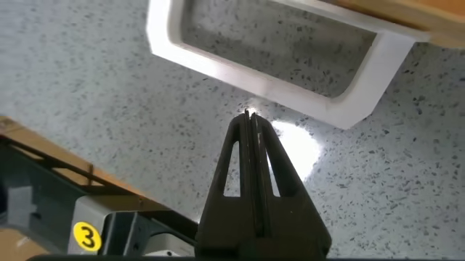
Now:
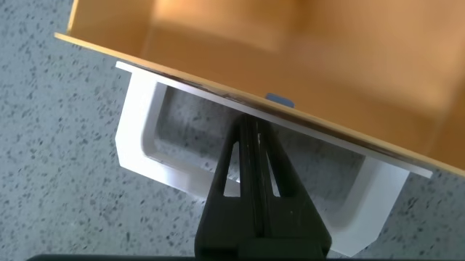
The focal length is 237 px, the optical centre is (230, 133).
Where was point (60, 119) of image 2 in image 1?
out of view
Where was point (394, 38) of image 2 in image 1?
out of view
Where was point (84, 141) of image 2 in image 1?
out of view
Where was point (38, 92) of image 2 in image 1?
out of view
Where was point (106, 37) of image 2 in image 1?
out of view
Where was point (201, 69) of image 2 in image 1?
out of view
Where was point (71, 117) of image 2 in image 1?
out of view
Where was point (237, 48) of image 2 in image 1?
out of view
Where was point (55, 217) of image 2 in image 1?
[113, 35]
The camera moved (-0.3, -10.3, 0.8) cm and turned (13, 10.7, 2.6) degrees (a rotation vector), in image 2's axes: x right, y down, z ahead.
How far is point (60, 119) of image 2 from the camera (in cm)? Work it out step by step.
In image 1: out of view, so can't triangulate
Depth by eye ~ 17.9 cm
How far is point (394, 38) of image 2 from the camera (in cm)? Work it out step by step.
In image 1: out of view, so can't triangulate
Depth by eye ~ 13.3 cm
